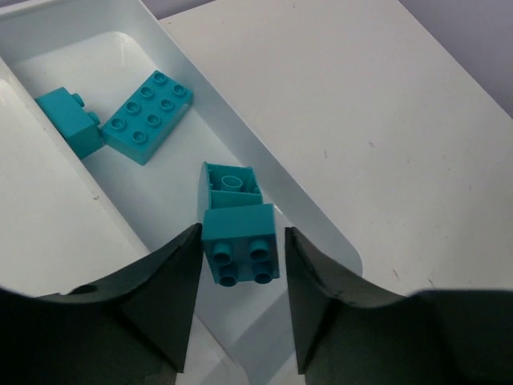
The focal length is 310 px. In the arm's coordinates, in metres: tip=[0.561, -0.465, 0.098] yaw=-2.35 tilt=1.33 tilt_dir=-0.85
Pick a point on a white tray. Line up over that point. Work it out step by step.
White tray: pixel (97, 48)
Where the gripper would land: (243, 231)
Gap right in the image ≈ -0.107 m
Gap up in the image ≈ 0.158 m
Image right, in the arm's axes = (cos(yaw), sin(yaw)) = (cos(-2.35), sin(-2.35)) = (-0.703, -0.711)
Image up, in the arm's axes = (-sin(yaw), cos(yaw)) = (0.711, -0.703)
Move = gap right × image right + gap up × image up = -0.107 × (-0.703, -0.711) + 0.158 × (0.711, -0.703) = (0.188, -0.035) m
New position = tip + move = (0.561, -0.465) + (0.188, -0.035) = (0.749, -0.500) m
Length of the move = √(0.188² + (-0.035)²) = 0.191 m
Lined up before moving (within 0.02 m)? 0.191 ≥ 0.02, so no
